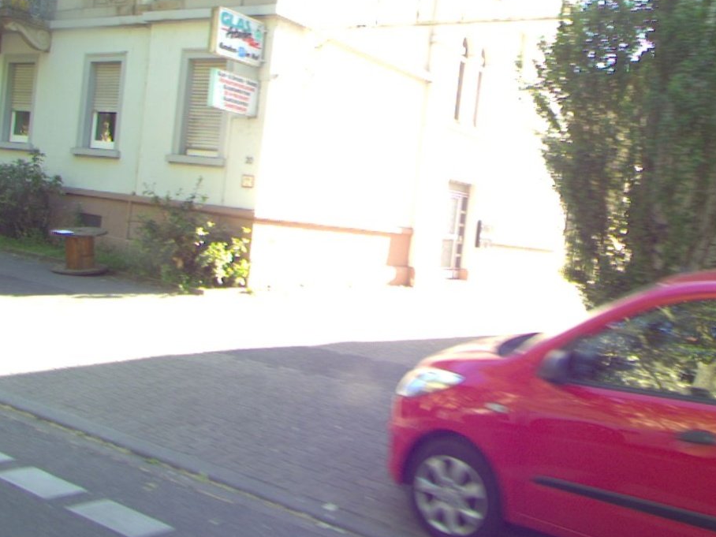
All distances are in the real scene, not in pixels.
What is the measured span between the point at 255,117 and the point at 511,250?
10.5 m

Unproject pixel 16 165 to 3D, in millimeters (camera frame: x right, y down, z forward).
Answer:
(-7446, -2163, 17662)

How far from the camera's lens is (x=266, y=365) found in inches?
305

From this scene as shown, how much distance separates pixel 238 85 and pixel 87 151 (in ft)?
15.5

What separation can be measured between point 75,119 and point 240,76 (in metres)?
4.80

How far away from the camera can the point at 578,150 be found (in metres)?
8.15

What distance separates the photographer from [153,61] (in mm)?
14865

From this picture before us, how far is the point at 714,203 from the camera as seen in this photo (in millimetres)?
8984

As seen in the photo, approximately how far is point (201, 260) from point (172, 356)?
463 centimetres

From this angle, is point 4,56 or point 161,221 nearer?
point 161,221

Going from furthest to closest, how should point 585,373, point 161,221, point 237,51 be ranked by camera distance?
point 161,221 → point 237,51 → point 585,373

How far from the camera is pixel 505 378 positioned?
12.7ft

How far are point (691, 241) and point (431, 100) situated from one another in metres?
10.1

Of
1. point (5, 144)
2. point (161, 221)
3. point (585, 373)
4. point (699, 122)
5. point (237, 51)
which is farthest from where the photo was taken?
point (5, 144)

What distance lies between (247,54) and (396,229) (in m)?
5.24

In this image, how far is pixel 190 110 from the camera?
14475 millimetres

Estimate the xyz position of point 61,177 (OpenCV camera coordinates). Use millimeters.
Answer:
(-6113, -1811, 16656)

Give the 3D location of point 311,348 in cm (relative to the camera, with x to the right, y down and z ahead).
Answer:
(-52, 89, 903)

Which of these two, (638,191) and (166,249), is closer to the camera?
(638,191)

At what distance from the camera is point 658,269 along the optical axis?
9.42 m

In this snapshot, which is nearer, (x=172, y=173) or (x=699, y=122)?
(x=699, y=122)

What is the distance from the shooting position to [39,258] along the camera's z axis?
1497 cm

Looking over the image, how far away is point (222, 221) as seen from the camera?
44.9 ft
